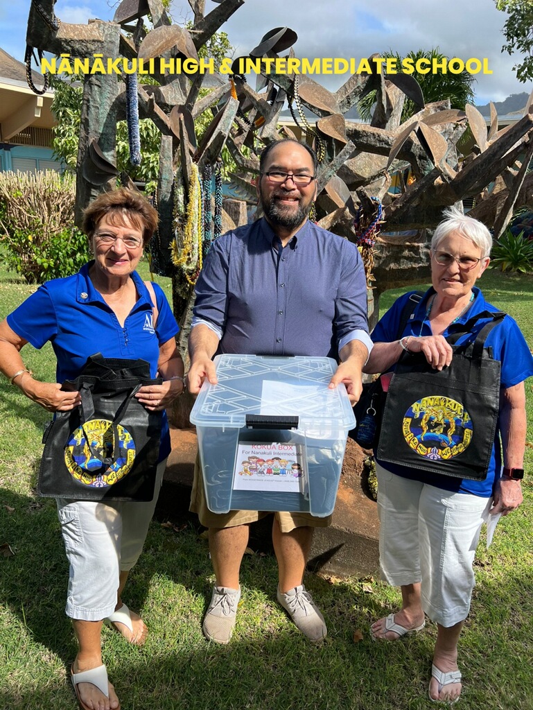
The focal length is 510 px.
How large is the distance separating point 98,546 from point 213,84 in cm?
556

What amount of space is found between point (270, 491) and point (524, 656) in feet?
5.66

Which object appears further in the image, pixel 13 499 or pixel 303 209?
pixel 13 499

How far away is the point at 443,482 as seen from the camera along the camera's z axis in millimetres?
1941

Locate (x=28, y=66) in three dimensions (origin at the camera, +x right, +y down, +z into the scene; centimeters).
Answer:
(-129, -156, 274)

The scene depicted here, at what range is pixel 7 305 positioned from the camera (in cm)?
850

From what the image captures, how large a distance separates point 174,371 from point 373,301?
227 cm

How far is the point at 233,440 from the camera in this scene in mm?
1689

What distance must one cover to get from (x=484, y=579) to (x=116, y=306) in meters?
2.54

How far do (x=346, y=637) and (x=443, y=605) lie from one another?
0.66 m

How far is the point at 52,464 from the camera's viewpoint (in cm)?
182

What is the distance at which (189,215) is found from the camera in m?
3.01

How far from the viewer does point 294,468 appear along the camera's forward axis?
160 centimetres

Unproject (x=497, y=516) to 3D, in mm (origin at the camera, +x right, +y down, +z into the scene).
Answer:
(920, 642, 2021)

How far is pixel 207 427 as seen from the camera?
1.68 meters

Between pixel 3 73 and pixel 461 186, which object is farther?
pixel 3 73

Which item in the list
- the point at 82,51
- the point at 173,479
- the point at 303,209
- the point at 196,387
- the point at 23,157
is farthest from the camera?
the point at 23,157

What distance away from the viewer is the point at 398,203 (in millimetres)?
3646

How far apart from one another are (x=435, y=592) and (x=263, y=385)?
3.70ft

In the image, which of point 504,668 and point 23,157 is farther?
point 23,157

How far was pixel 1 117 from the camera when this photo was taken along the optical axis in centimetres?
1872

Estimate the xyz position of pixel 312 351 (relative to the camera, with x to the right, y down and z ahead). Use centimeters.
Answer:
(19, -1, 212)

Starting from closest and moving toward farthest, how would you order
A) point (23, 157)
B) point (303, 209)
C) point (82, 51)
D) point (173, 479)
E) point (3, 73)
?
point (303, 209), point (82, 51), point (173, 479), point (3, 73), point (23, 157)
